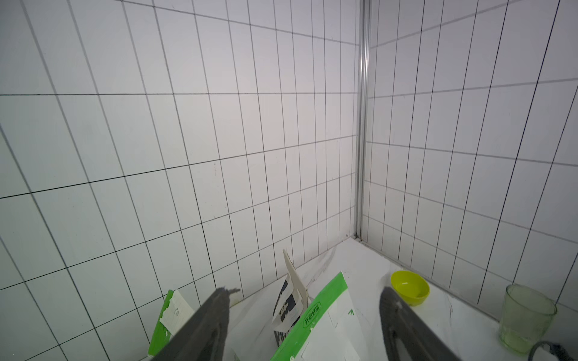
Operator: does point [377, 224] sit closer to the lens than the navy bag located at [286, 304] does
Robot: No
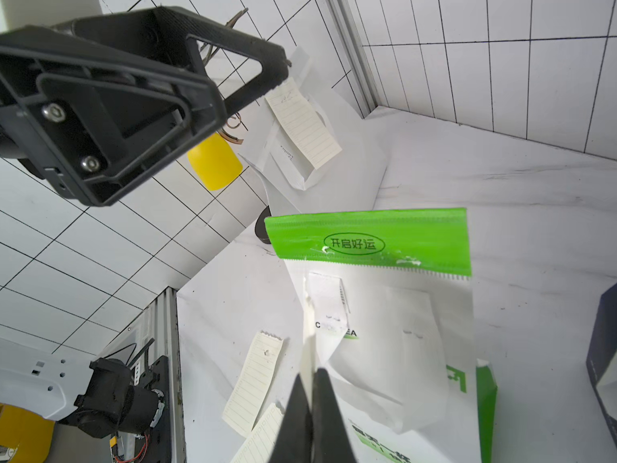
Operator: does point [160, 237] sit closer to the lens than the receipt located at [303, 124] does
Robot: No
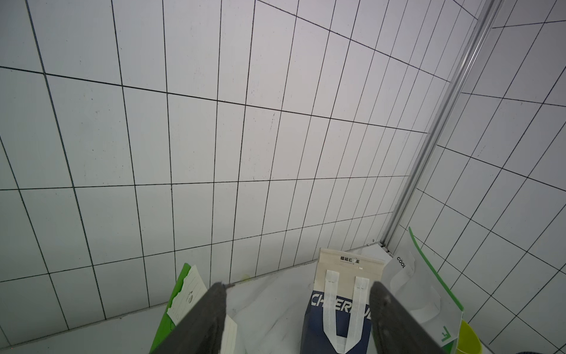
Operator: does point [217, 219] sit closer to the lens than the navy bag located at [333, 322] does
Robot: No
